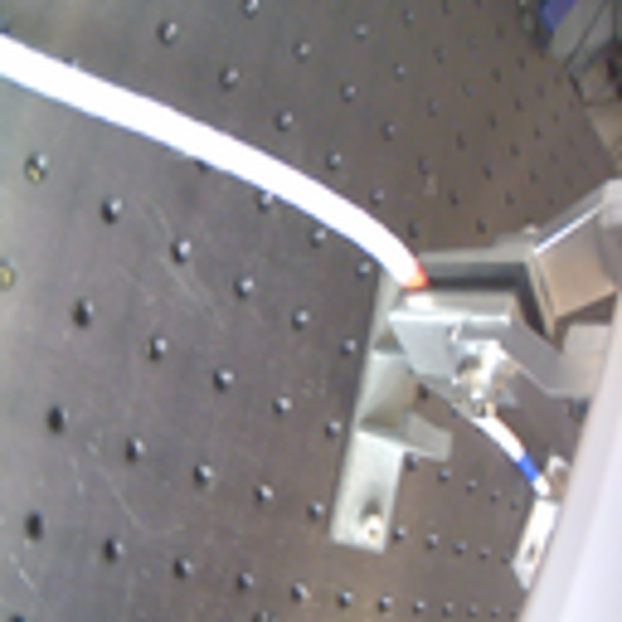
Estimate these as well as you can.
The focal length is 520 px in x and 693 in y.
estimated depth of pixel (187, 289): 0.165 m.
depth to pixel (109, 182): 0.149 m.
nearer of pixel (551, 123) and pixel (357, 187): Pixel (357, 187).
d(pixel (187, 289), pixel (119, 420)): 0.039 m.
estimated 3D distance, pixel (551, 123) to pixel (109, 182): 0.292 m.
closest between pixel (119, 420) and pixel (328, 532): Pixel (119, 420).
